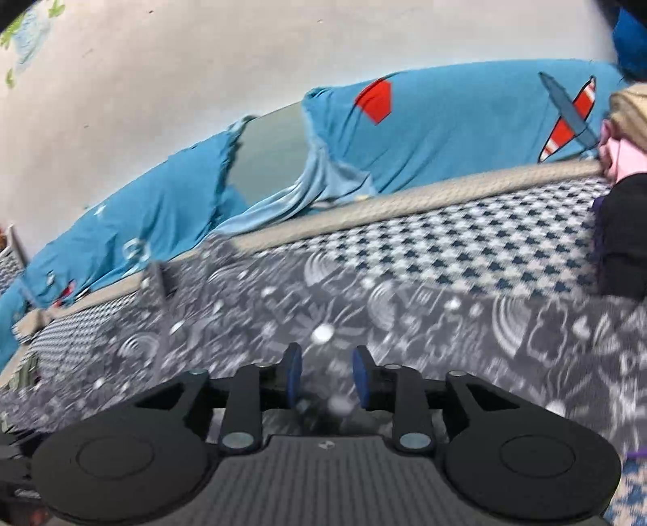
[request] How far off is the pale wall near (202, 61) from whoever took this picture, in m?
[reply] 0.372 m.
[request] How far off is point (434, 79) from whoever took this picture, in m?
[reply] 0.318 m.
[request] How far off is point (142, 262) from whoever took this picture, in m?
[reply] 0.493 m.
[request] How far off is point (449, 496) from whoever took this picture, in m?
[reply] 0.039 m.
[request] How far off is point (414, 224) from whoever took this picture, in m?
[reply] 0.329 m.
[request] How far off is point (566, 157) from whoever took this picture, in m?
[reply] 0.304 m.
